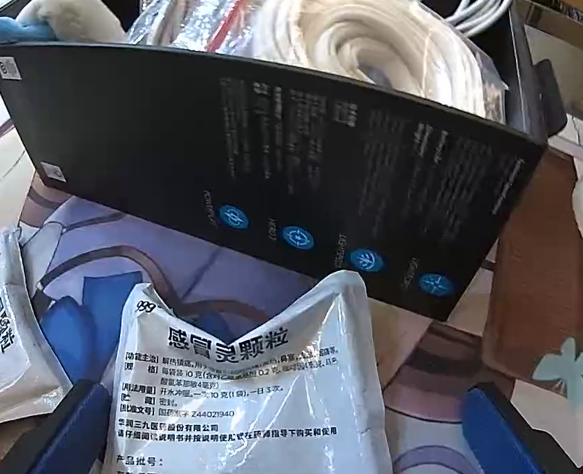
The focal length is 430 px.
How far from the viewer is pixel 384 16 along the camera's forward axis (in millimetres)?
111

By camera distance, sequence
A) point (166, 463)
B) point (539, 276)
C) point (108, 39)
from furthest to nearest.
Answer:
point (539, 276)
point (108, 39)
point (166, 463)

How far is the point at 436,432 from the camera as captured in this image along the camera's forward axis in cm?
10.8

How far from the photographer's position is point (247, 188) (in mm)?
119

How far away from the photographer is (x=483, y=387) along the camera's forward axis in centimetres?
9.9

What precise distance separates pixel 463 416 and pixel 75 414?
103 millimetres

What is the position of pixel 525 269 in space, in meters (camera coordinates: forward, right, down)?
(0.144, 0.089, 0.011)

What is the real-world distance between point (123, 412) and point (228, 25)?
111 millimetres

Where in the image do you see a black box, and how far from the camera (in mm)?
(269,177), 112 mm

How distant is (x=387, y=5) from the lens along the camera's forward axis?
11.3 cm

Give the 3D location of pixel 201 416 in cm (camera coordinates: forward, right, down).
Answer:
(10.2, -2.4, 4.7)

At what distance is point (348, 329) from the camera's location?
10.9 centimetres

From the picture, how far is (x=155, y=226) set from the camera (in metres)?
0.15

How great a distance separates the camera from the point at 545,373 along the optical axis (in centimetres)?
11.8

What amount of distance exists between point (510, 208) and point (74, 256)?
144 millimetres

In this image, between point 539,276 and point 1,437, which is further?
point 539,276

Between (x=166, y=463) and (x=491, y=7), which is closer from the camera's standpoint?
(x=166, y=463)

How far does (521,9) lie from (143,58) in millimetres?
476
